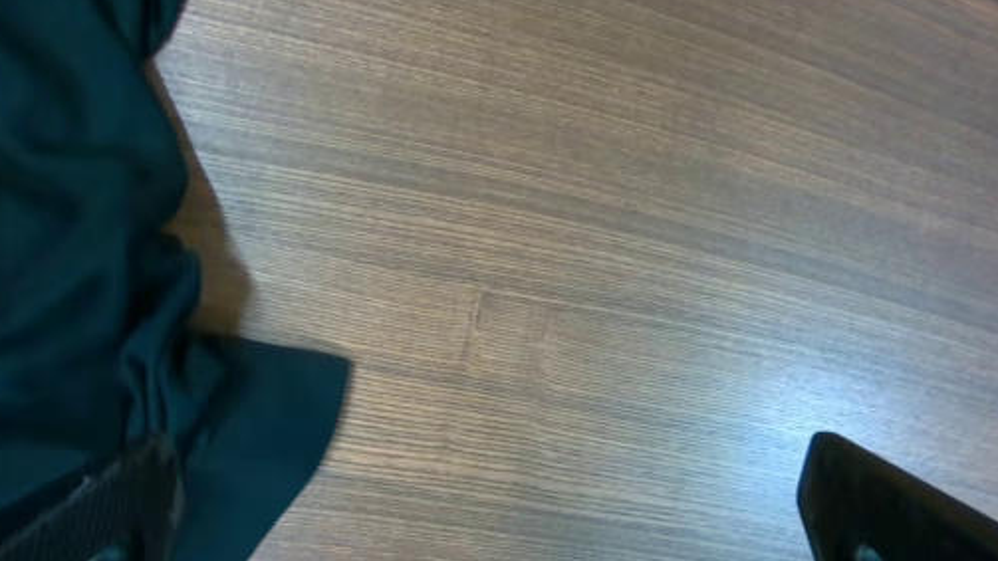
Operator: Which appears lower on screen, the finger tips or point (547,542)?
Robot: point (547,542)
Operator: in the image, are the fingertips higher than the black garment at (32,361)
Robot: no
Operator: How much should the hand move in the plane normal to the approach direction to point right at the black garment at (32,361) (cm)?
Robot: left 17.4, then down 7.6
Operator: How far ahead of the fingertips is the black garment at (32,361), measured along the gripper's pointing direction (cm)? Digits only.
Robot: 12.5
